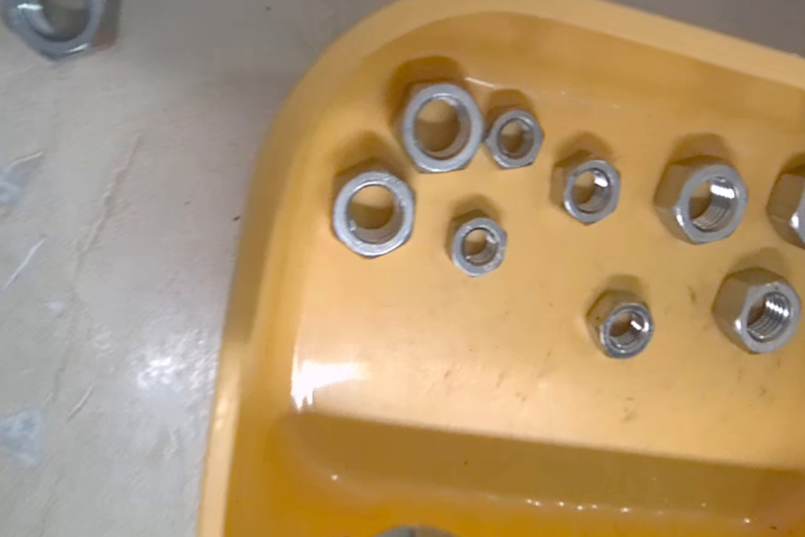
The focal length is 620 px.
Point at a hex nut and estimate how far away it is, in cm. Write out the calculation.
Pixel: (699, 196)
Edge pixels: (660, 183), (742, 217)
Apparent size = √((742 − 660)² + (217 − 183)²) = 89 px
Actual size ≈ 2.7 cm
Depth = focal length × actual size / apparent size = 620 × 2.7 / 89 = 18.8 cm
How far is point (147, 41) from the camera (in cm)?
16.6
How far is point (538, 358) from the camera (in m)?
0.206
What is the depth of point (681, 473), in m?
0.230
